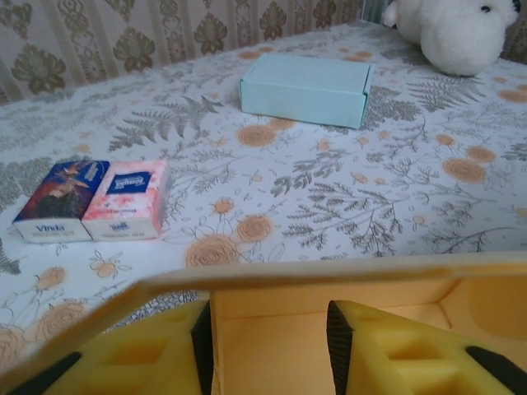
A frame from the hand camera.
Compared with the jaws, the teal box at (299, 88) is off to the right.
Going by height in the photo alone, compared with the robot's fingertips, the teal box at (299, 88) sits higher.
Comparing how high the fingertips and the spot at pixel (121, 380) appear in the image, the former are higher.
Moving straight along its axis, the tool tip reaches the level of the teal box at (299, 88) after 0.315 meters.
